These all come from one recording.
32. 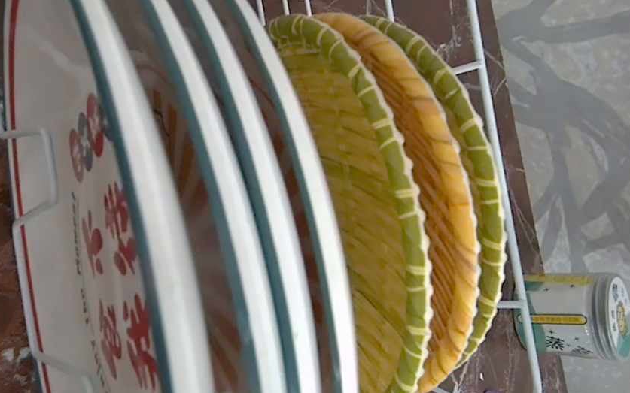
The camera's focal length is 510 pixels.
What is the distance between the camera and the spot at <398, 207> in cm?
The depth is 15.1 cm.
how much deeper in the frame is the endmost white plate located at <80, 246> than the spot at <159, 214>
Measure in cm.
by 8.8 cm
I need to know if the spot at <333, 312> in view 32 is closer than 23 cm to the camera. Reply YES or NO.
YES
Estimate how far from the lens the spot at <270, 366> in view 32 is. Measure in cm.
Roughly 8.6 cm from the viewpoint.
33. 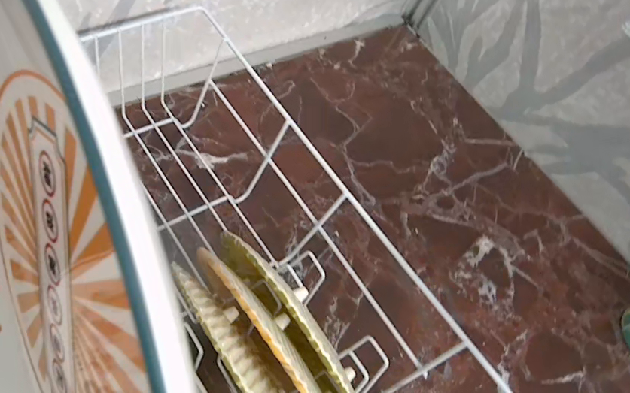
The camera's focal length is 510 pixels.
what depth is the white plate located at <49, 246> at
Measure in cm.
Its depth is about 13.4 cm.
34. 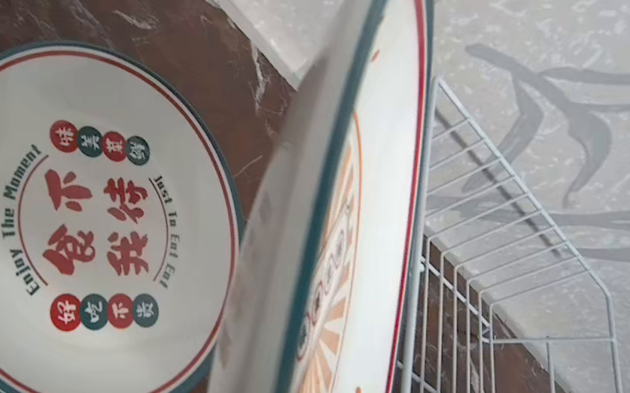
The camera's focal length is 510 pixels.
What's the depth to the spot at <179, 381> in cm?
Its depth is about 27.6 cm.
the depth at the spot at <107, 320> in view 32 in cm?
Looks like 14.9 cm.
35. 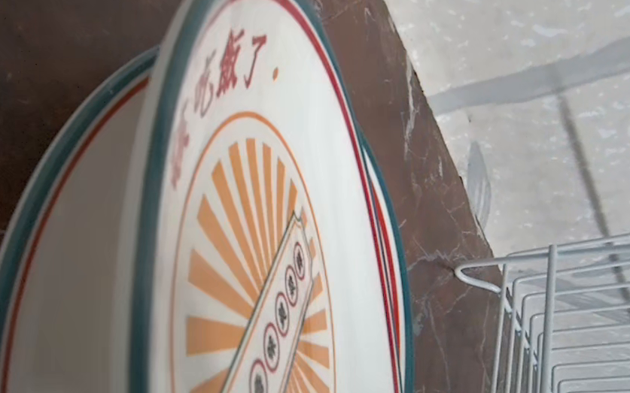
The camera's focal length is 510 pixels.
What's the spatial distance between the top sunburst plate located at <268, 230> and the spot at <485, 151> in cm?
It comes to 32.4 cm.
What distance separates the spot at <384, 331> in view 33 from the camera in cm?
It's roughly 54.4 cm from the lens.
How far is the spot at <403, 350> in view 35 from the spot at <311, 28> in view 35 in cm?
Best guess: 14.7 cm.
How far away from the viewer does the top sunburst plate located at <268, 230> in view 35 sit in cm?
The top sunburst plate located at <268, 230> in view 35 sits about 15.5 cm away.
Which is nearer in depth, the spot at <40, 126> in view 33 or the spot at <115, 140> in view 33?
the spot at <115, 140> in view 33
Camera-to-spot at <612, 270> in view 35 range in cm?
It's 50.1 cm away.
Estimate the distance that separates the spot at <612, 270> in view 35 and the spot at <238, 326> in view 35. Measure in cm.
Roughly 45.2 cm.
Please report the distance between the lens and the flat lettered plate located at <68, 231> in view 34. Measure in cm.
Maybe 25.8 cm.
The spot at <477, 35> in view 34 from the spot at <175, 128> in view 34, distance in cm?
About 27.4 cm.
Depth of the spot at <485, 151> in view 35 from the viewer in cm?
Looks like 44.2 cm.
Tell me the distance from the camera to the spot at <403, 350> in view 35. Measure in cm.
I'd say 24.6 cm.
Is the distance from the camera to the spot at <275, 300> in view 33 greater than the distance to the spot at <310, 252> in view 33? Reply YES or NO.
NO
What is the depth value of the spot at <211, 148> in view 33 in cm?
The depth is 58.2 cm.
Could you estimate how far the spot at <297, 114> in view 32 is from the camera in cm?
Somewhere near 10.8 cm.
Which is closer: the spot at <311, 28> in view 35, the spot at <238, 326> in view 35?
Looks like the spot at <238, 326> in view 35.
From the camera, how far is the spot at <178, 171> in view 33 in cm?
I'd estimate 54.6 cm.
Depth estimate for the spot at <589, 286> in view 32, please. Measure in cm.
Somewhere near 59.1 cm.
